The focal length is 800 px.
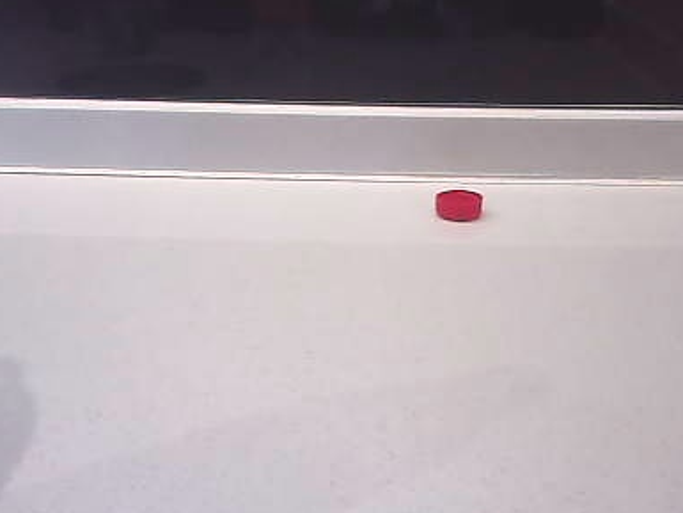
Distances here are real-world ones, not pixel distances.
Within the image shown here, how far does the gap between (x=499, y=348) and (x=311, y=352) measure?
93mm

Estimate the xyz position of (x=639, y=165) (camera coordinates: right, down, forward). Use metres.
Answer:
(0.242, -0.073, 0.654)

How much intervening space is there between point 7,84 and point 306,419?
44.3cm

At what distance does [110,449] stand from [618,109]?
505 millimetres

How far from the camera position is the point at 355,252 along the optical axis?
51.3 cm

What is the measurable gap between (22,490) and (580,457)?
0.211 meters

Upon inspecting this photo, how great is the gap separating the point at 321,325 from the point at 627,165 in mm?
356

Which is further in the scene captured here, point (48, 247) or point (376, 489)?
point (48, 247)

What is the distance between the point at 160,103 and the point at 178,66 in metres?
0.032

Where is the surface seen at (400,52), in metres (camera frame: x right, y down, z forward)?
(0.046, -0.158, 0.638)

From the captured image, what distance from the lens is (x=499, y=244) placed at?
53.0 cm

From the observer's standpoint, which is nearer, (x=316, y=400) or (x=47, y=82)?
(x=316, y=400)

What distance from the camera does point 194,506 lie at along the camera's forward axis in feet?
0.932

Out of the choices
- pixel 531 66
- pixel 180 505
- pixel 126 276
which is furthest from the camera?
pixel 531 66

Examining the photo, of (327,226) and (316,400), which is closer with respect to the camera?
(316,400)

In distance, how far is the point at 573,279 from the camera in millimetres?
479

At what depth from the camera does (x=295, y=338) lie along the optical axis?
404mm

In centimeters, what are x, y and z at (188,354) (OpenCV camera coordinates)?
(-7.3, 4.7, 38.6)

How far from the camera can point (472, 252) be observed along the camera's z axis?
51.6 centimetres

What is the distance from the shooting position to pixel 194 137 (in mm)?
642

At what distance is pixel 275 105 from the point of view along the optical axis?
64.5 cm

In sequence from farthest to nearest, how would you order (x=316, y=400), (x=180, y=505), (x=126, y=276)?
(x=126, y=276) > (x=316, y=400) > (x=180, y=505)

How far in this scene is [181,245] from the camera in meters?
0.517
